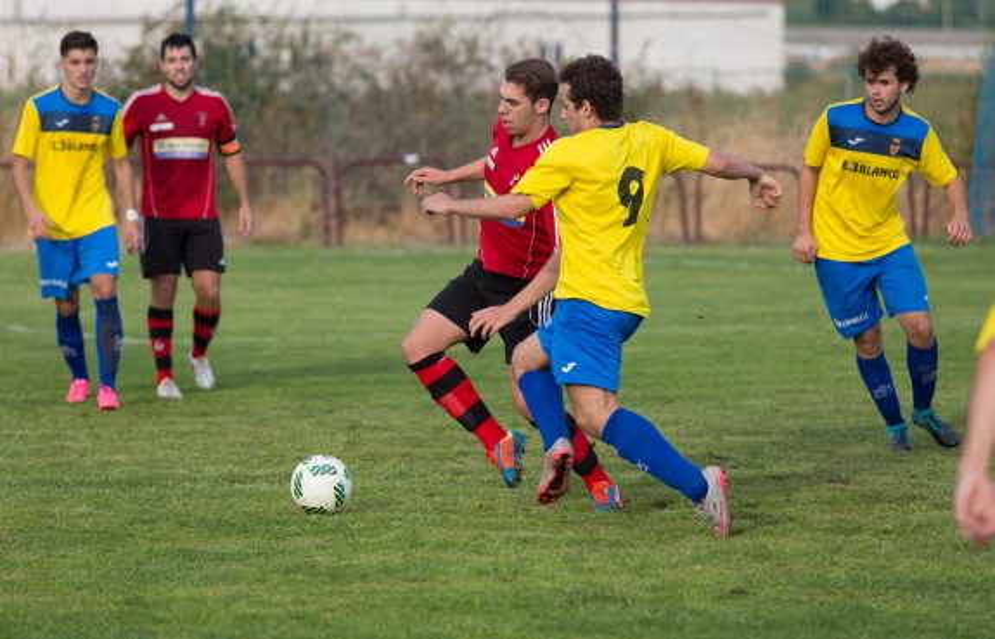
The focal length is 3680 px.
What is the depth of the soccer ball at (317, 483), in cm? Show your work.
Opposite edges: (289, 483), (353, 483)
Real span ≈ 25.6 cm
Span in the image = 353 - 289 = 64 px
Distance from the camera = focal length · real span / span in the image = 3680 · 25.6 / 64 = 1472.0 cm
